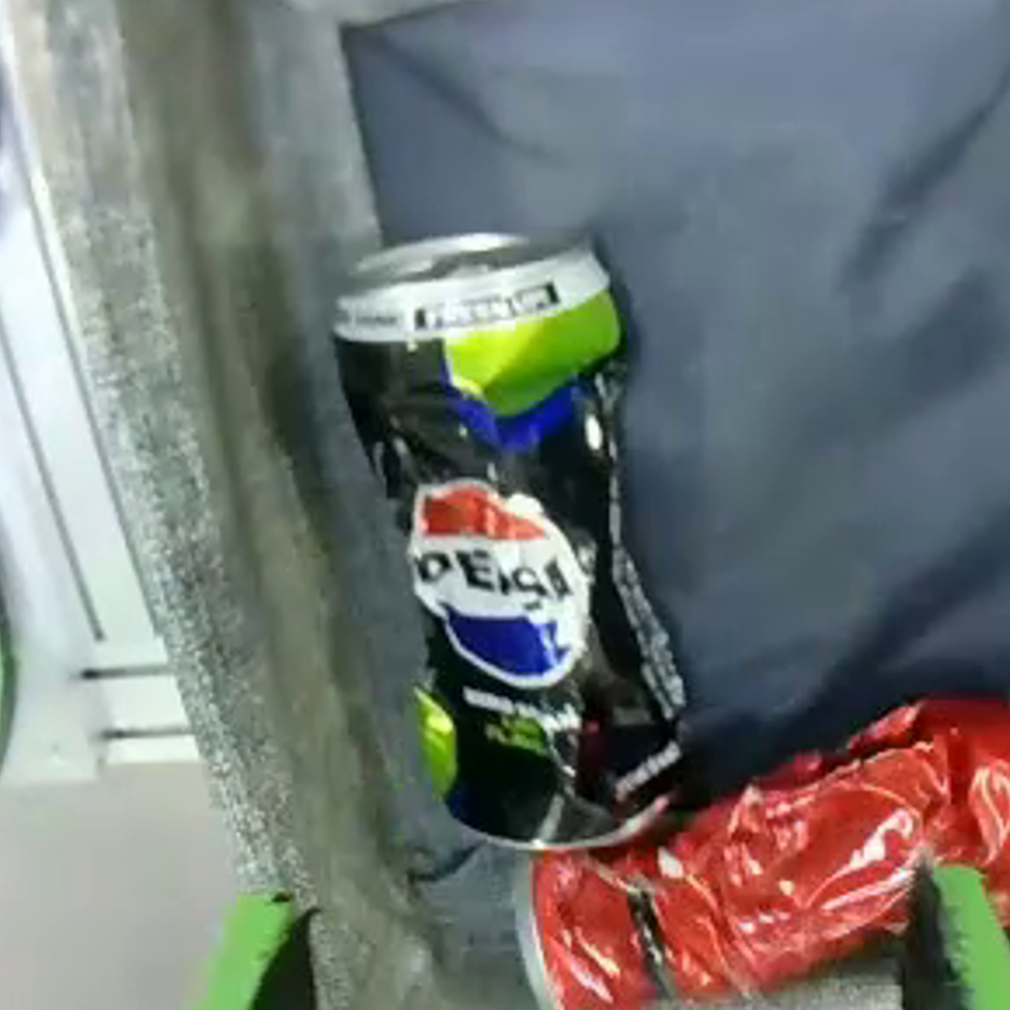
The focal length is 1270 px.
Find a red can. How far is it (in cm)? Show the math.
Location: (799, 855)
Edges: (764, 777), (817, 968)
Size in the image = √((817 - 764)² + (968 - 777)²) = 198 px
Physical size ≈ 4.8 cm
Depth = focal length × physical size / size in the image = 1270 × 4.8 / 198 = 30.8 cm
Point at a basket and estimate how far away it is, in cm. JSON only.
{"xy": [172, 255], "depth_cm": 22.3}
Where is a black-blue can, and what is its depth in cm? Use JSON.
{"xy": [506, 552], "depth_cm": 25.5}
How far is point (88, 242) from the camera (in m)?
0.203
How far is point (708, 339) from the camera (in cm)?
27.4
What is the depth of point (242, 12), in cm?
24.7
